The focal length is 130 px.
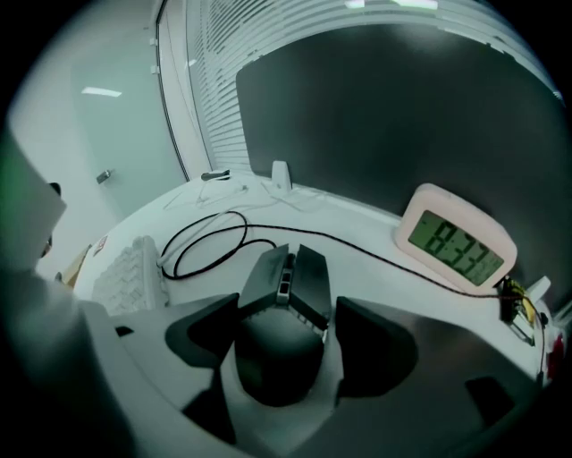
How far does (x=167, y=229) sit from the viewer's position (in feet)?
0.672

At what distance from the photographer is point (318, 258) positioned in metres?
0.120

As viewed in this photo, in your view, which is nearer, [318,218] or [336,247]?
[336,247]

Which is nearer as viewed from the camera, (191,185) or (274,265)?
(274,265)

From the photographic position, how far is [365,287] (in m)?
0.108

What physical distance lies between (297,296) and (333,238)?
92mm

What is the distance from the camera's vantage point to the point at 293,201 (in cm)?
23.0

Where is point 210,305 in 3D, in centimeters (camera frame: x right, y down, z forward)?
(-5.2, 5.1, 7.7)

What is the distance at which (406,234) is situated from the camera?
0.392ft

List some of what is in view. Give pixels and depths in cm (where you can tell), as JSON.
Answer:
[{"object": "black wired mouse", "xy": [284, 309], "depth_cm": 8.7}, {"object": "pink-white clock", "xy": [456, 236]}]

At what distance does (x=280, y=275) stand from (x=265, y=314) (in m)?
0.031

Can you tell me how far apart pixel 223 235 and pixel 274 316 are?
13.5cm

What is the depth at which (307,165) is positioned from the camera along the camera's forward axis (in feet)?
0.692

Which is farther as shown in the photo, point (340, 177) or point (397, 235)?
point (340, 177)

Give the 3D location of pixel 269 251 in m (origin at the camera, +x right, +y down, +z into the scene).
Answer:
(-0.017, 0.021, 0.125)

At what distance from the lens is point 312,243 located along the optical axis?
15.5 centimetres

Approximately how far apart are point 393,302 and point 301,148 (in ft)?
0.768

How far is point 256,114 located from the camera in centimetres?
20.7
